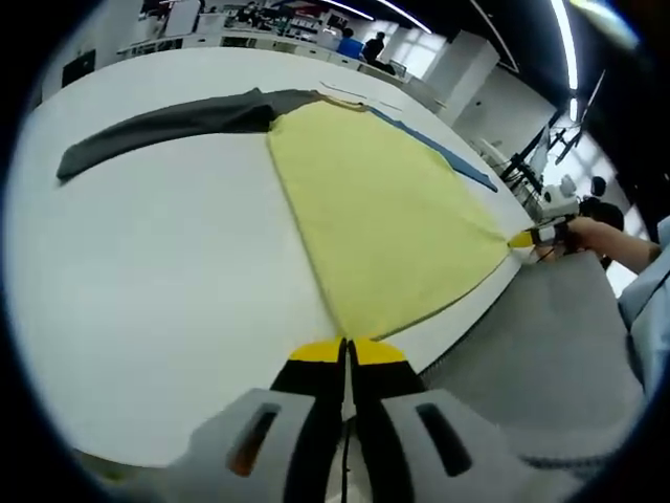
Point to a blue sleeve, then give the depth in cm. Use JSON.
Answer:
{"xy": [459, 165], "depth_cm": 46.6}

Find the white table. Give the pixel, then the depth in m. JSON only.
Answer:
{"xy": [157, 272], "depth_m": 0.099}

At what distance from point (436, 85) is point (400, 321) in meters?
4.78

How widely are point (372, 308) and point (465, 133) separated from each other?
5.34m

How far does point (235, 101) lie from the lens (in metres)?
0.23

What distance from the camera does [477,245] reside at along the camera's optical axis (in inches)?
10.55

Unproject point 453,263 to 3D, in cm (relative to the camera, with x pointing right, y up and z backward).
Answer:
(11.9, -1.8, -21.9)

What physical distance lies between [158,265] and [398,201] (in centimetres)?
23.5

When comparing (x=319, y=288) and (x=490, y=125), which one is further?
(x=490, y=125)

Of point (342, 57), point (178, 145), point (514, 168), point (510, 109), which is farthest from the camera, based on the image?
point (510, 109)

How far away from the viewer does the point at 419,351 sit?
14.1cm

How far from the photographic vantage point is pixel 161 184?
0.13m

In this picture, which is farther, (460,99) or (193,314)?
(460,99)

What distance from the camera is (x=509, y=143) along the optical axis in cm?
322.9

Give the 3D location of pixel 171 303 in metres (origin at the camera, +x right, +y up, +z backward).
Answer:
(-0.099, -0.032, -0.094)

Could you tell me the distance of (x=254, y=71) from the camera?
389 mm

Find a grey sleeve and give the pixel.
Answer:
[157, 119]

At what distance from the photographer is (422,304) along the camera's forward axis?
168 mm

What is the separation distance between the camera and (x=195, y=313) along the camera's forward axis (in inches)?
3.88

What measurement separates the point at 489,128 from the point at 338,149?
16.674 feet
